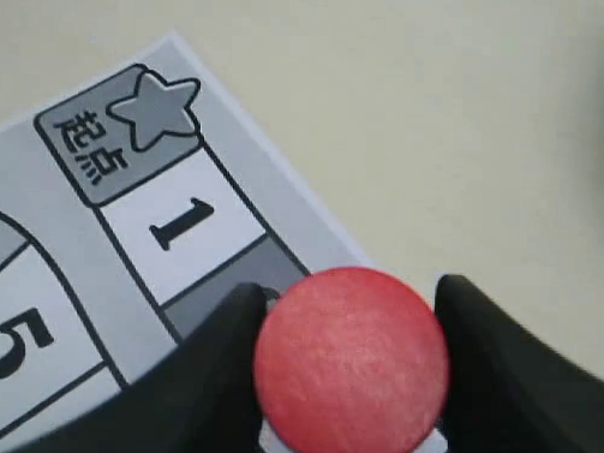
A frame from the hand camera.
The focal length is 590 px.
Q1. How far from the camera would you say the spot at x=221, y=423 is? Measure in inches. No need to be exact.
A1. About 3 inches.

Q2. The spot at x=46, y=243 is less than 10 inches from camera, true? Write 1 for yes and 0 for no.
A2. 1

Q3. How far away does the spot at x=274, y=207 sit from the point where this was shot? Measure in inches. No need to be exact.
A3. About 9 inches.

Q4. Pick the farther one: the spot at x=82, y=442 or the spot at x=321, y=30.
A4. The spot at x=321, y=30.

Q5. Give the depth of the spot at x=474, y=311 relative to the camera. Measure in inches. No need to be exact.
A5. About 4 inches.

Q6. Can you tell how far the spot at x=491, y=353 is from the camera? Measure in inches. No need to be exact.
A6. About 3 inches.

